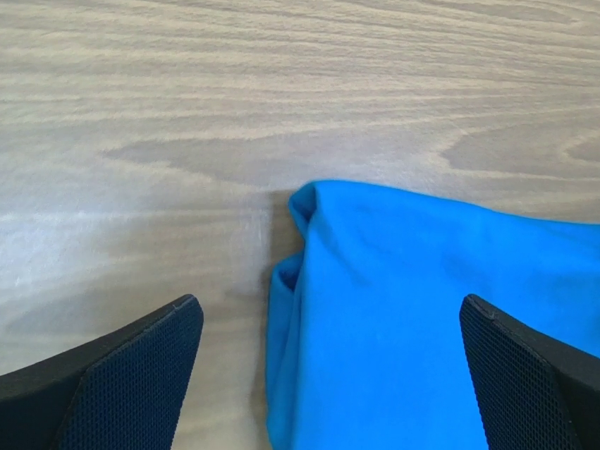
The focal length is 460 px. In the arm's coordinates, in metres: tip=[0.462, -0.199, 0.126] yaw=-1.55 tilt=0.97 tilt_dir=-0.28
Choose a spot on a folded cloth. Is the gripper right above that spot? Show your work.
Folded cloth: pixel (424, 327)
Going straight down, the gripper lands at: (259, 291)
Gap right in the picture: about 0.094 m
Gap up in the picture: about -0.023 m
Picture right, in the arm's axes = (cos(yaw), sin(yaw)) = (cos(-1.55), sin(-1.55)) = (0.021, -1.000)
Picture up, in the arm's axes = (-sin(yaw), cos(yaw)) = (1.000, 0.021)
Move = gap right * picture right + gap up * picture up = 0.094 * (0.021, -1.000) + (-0.023) * (1.000, 0.021) = (-0.021, -0.094) m
Target = tip + move = (0.462, -0.199) + (-0.021, -0.094) = (0.441, -0.293) m
Distance to move = sqrt((-0.021)^2 + (-0.094)^2) = 0.096 m
Lined up (within 0.02 m)? 0.096 >= 0.02, so no
